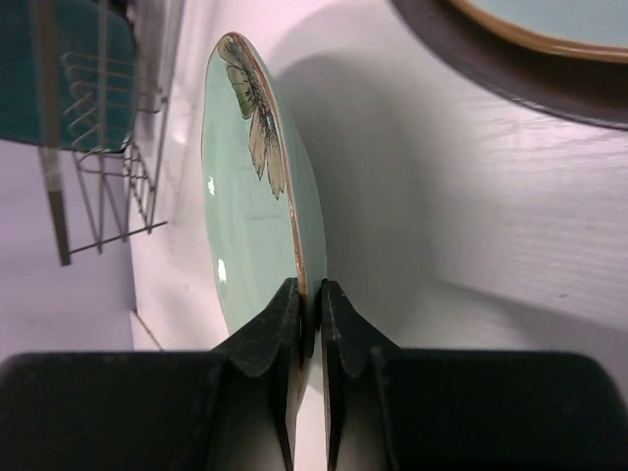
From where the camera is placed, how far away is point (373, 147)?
0.586ft

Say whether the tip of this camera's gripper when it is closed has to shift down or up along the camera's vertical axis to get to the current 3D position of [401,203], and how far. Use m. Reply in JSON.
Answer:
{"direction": "up", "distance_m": 0.034}

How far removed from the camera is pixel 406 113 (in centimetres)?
16.1

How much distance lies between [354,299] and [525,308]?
0.09 m

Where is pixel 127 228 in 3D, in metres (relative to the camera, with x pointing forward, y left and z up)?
(0.669, 0.319, 0.010)

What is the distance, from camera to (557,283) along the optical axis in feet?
0.40

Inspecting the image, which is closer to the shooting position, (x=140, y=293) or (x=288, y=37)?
(x=288, y=37)

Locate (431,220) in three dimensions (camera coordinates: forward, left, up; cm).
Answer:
(15.8, -4.9, 0.6)

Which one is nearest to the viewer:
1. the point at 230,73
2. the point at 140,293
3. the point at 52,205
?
the point at 230,73

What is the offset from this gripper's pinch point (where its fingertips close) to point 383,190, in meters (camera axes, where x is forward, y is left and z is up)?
(0.028, -0.033, 0.040)

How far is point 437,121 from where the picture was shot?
5.90 inches

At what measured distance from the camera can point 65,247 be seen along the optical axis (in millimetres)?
372

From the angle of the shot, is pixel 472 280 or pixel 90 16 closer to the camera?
pixel 472 280

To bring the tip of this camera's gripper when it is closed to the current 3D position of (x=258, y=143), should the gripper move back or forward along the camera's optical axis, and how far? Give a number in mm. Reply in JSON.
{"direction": "forward", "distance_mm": 64}

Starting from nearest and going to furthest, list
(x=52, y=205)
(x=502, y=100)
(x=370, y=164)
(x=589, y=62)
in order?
(x=589, y=62)
(x=502, y=100)
(x=370, y=164)
(x=52, y=205)

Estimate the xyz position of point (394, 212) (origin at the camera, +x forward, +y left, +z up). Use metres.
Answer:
(0.173, -0.038, 0.010)

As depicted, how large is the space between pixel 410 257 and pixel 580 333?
0.221 feet

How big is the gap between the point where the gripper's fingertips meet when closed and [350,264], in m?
0.06

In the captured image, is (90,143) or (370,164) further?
(90,143)

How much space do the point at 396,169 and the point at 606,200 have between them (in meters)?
0.08

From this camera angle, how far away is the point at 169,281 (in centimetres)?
49.1

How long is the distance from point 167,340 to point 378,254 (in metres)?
0.44

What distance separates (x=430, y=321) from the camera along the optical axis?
0.16 m

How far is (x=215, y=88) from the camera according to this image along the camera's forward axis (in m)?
0.23

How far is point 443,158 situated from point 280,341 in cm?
10.2

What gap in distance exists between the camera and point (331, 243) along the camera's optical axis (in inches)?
8.37

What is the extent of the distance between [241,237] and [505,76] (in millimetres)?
187
